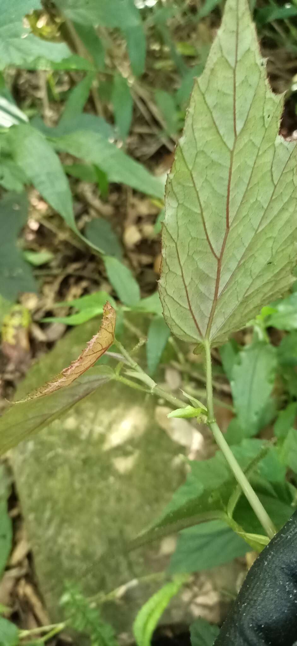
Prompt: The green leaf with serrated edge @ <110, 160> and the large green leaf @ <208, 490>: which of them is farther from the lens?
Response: green leaf with serrated edge

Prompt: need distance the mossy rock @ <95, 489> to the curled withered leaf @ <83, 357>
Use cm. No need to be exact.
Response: 35

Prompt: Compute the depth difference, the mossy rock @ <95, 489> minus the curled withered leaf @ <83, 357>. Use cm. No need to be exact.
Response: 32

